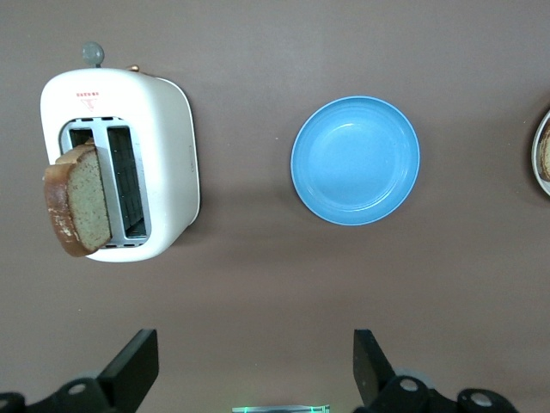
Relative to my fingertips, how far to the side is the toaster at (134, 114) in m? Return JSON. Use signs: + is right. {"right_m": -0.144}
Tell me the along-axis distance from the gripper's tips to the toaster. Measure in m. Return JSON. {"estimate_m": 0.206}
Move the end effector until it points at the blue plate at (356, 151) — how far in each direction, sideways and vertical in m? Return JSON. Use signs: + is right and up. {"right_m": 0.133, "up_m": 0.123}
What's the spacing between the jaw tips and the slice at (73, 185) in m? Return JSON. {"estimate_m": 0.256}
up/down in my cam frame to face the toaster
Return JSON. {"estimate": "up"}
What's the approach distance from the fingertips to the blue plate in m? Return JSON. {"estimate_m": 0.370}
